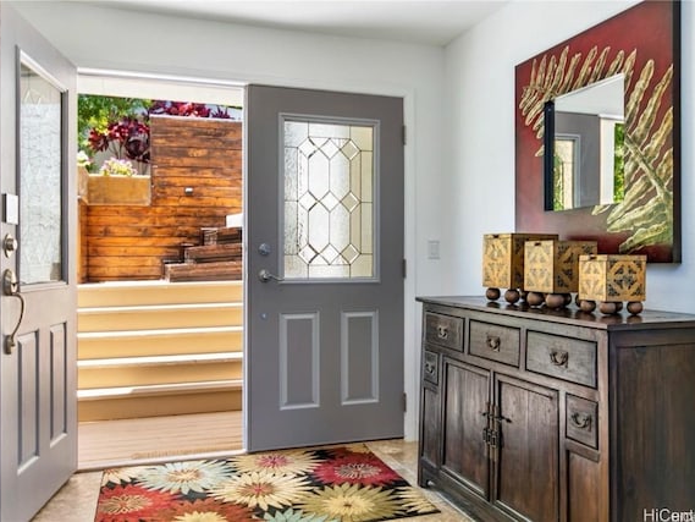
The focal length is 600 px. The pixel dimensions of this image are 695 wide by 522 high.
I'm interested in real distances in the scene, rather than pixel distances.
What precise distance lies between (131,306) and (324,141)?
2.17 m

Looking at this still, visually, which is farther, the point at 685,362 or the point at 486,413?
the point at 486,413

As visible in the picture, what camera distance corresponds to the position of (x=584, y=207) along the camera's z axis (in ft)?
8.12

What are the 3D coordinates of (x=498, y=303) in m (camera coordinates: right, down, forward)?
(0.64, 0.18, 2.50)

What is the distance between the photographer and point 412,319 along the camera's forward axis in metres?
3.61

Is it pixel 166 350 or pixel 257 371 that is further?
pixel 166 350

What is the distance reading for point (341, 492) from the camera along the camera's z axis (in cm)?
278

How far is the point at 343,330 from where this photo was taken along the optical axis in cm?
350

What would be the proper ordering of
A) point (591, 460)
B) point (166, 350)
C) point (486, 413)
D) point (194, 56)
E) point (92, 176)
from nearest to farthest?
point (591, 460) < point (486, 413) < point (194, 56) < point (166, 350) < point (92, 176)

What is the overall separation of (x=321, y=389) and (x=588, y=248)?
1788 mm

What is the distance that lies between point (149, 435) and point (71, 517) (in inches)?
44.3

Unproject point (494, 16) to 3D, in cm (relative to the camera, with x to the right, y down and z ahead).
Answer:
(78, -130, 317)

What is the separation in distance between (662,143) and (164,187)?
4921 mm

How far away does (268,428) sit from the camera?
11.0ft

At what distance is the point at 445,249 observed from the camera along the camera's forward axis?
3.63 meters

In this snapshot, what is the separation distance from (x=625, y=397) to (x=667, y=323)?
26cm

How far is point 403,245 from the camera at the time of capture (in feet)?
11.8

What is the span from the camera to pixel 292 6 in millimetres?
3038

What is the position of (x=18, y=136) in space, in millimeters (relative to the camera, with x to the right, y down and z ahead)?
(-1287, -488, 2350)

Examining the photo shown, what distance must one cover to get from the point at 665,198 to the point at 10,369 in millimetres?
2472

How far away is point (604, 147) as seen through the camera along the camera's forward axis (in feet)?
7.78

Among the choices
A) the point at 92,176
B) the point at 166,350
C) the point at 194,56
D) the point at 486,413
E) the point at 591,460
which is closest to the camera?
the point at 591,460
